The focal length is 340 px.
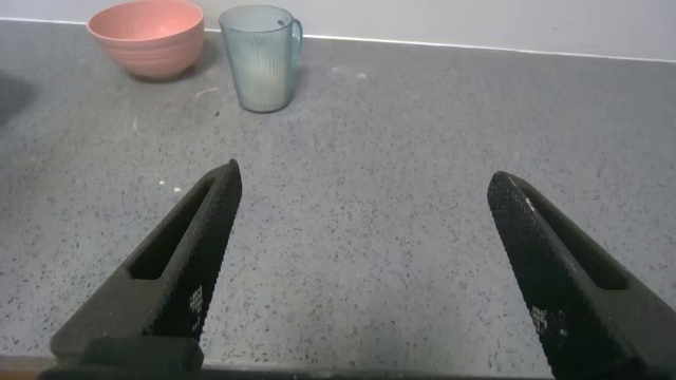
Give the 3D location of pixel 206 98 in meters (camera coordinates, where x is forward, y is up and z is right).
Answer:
(0.467, 0.130, -0.176)

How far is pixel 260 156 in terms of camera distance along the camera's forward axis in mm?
392

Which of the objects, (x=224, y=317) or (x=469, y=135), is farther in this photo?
(x=469, y=135)

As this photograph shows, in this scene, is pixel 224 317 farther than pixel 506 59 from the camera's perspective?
No

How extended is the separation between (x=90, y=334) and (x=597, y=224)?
42.4 cm

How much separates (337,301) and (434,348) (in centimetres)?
8.1

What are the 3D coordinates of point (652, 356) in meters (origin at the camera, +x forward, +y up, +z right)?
(0.060, -0.029, 0.056)

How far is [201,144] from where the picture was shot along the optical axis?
402mm

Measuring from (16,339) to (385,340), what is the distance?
0.875 ft

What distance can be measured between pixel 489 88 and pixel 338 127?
263 millimetres

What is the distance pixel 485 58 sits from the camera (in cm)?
59.8

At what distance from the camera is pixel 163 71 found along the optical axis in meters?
0.465

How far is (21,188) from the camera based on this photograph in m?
0.342

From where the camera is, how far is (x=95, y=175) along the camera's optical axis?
35.8cm

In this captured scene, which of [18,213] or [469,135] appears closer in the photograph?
[18,213]

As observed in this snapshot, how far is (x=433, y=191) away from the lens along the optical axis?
36.7cm

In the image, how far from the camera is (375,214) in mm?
341

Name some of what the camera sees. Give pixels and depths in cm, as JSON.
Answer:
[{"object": "cup", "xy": [260, 56], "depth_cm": 38.8}]
